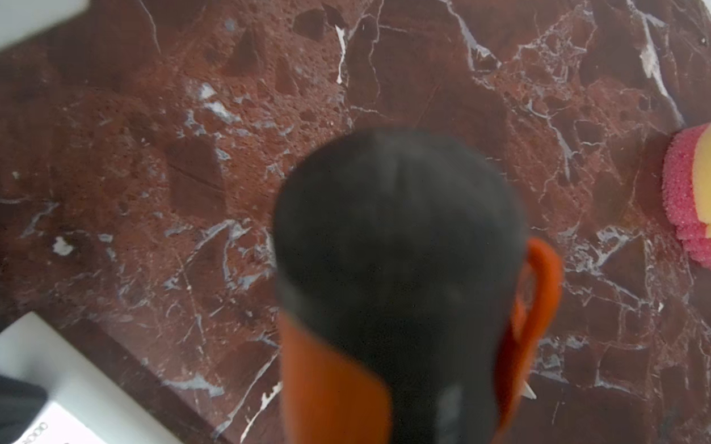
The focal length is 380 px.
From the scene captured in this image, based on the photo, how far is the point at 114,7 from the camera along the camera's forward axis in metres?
0.149

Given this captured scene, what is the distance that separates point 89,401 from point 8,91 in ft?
0.336

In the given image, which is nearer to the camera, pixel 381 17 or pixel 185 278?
pixel 185 278

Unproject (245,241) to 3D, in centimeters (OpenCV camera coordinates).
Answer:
(-4.5, 0.7, 16.2)

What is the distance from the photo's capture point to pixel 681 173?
24.7 cm

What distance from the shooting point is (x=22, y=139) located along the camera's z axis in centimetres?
13.9

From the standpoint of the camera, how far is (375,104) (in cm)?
18.6

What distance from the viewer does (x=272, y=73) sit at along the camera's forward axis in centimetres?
16.9

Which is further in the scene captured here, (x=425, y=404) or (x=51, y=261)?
(x=51, y=261)

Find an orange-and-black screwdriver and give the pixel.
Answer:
(398, 317)

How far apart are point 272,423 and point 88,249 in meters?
0.092

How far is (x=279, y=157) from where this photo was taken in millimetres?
168

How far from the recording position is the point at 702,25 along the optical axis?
11.51 inches

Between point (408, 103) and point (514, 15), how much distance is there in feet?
0.321

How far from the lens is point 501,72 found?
0.214 meters

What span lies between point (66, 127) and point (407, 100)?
5.57 inches

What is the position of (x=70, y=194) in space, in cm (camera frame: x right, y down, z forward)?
(-10.1, -1.0, 14.3)

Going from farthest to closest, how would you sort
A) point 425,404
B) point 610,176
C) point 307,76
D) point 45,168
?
1. point 610,176
2. point 307,76
3. point 45,168
4. point 425,404
